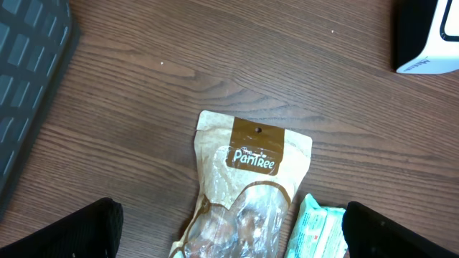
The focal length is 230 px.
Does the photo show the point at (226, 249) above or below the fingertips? In the photo, the point at (226, 249) is below the fingertips.
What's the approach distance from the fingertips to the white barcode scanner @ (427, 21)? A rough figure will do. 23 cm more.
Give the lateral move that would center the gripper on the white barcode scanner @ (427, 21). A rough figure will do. About 24 cm to the right, I think.
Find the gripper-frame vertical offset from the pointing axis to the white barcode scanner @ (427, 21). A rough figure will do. That's 7 cm up, gripper frame.
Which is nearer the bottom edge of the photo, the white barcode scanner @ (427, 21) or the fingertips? The fingertips are nearer the bottom of the photo than the white barcode scanner @ (427, 21).
